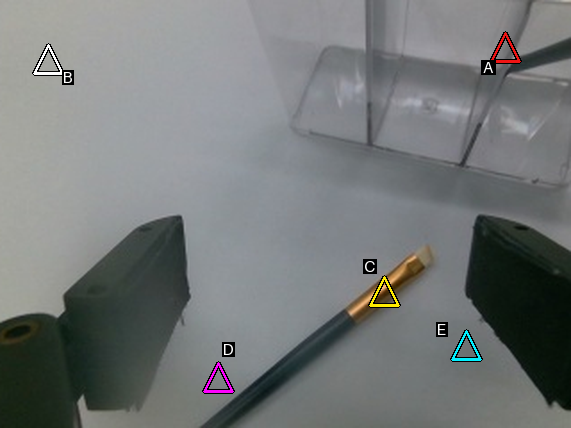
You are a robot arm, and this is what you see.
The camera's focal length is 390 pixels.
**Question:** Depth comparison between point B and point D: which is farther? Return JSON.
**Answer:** {"answer": "point B"}

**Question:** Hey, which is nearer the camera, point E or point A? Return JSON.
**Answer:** {"answer": "point A"}

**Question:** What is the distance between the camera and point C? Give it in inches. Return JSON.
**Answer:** {"answer_in": 5.8}

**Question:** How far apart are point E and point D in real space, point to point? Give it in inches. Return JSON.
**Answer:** {"answer_in": 3.7}

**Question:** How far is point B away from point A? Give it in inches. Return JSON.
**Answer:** {"answer_in": 10.2}

